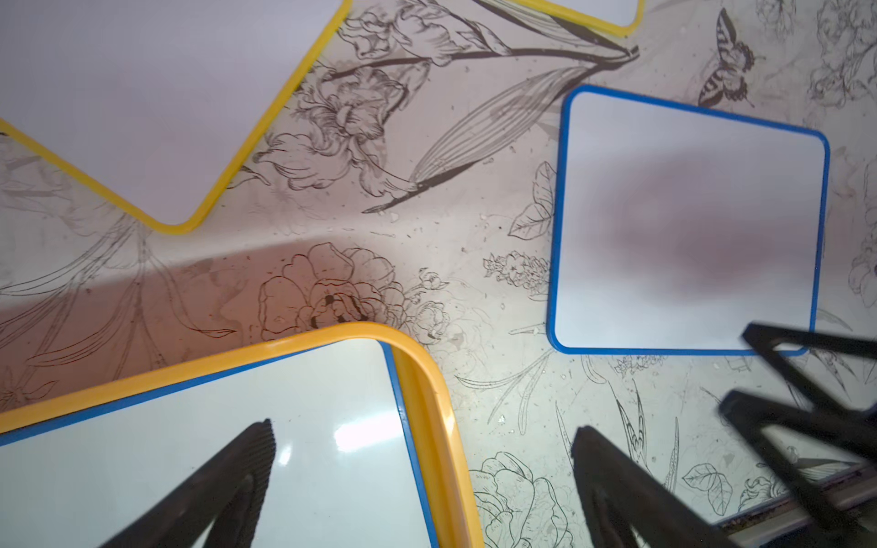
The camera is separated from the blue-framed whiteboard @ <686, 246> by 11 inches.
Pointing the fingers straight at the board @ <144, 92> calls for a shift of 7 inches to the left and 4 inches up.
The fingertips would draw even with the board @ <144, 92> after a forward move of 6 inches.
